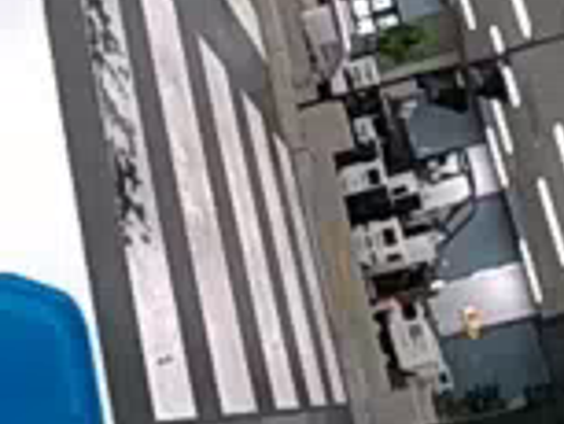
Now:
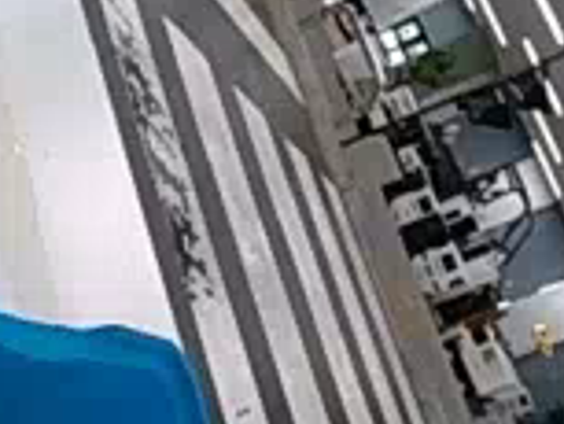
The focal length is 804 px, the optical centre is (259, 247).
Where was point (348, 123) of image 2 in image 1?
[308, 86]
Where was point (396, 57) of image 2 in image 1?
[365, 25]
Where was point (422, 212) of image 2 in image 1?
[369, 183]
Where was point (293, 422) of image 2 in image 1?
[213, 374]
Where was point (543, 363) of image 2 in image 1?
[468, 344]
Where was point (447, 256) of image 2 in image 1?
[389, 230]
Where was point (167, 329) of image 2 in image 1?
[68, 281]
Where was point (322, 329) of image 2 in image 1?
[255, 288]
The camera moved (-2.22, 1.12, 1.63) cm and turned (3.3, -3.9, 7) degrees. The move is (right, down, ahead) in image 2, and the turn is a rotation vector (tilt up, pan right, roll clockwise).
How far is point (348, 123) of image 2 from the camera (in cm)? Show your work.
Match in image 1: (308, 86)
Lens distortion: small
With the camera's turn undone = (308, 86) rotated by (-3.3, 3.9, -7) degrees = (345, 125)
Disparity in x = 345 - 348 = -3 px, too small to triangulate
Depth ~ 761.6 cm
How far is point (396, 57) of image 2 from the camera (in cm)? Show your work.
Match in image 1: (365, 25)
Lens distortion: small
With the camera's turn undone = (365, 25) rotated by (-3.3, 3.9, -7) degrees = (394, 58)
Disparity in x = 394 - 396 = -2 px, too small to triangulate
Depth ~ 756.9 cm
